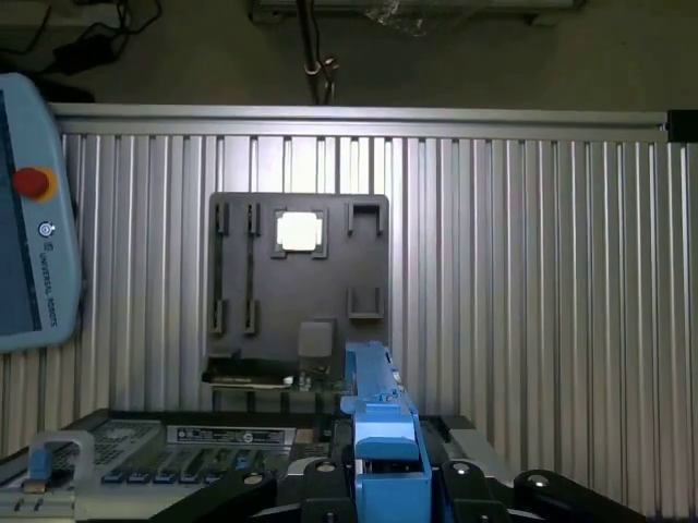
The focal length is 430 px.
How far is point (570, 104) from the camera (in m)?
1.37
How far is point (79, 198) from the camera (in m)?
0.49
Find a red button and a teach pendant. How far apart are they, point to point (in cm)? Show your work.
Red button: at (34, 183), depth ~ 44.2 cm
Teach pendant: at (34, 218), depth ~ 45.5 cm
Difference in the image plane ~ 3.6 cm
Depth difference = 45.5 - 44.2 = 1.3 cm
Total distance = sqrt(difference in the image plane**2 + depth difference**2) = sqrt(3.6**2 + 1.3**2) = 3.8 cm
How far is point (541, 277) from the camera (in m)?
0.51
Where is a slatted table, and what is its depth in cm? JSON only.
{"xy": [545, 272], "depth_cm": 50.5}
